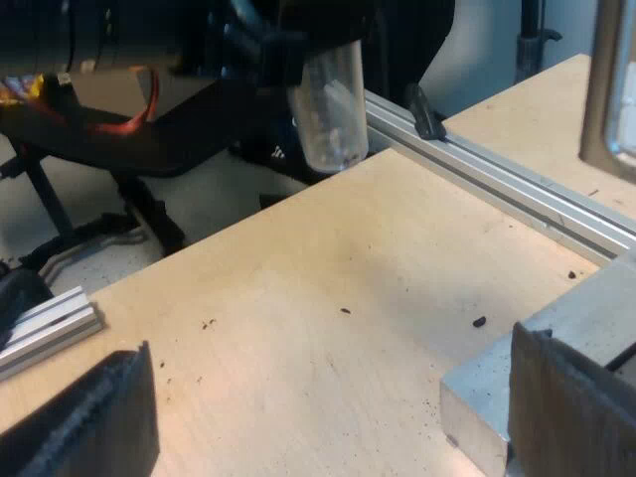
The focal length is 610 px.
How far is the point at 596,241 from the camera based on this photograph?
17.71 inches

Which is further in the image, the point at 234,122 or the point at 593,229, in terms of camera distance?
the point at 234,122

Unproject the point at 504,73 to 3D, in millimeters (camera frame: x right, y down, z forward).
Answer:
(467, -465, 1609)

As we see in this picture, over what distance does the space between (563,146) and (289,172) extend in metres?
1.38

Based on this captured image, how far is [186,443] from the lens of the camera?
0.39 metres

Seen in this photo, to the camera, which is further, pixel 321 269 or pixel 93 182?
pixel 93 182

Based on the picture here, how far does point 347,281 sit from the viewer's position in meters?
0.48

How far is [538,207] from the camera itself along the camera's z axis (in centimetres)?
48.4

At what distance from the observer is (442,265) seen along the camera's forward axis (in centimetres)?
48.1

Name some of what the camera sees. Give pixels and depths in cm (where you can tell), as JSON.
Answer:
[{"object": "glass", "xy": [330, 110]}, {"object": "rail", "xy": [497, 174], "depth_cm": 51.6}, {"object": "metal block", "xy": [483, 397], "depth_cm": 32.6}, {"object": "worktop", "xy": [297, 328], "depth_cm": 45.3}]

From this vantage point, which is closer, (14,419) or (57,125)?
(14,419)

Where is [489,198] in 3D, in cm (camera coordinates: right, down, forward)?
(14.1, -4.4, 52.7)

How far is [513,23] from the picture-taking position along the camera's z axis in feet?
4.94

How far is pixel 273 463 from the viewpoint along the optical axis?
14.61 inches

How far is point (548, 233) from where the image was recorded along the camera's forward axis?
486 millimetres

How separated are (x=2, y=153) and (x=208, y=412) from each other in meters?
2.26

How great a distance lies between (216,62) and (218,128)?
61.2cm

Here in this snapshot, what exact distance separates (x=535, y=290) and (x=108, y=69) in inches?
12.82
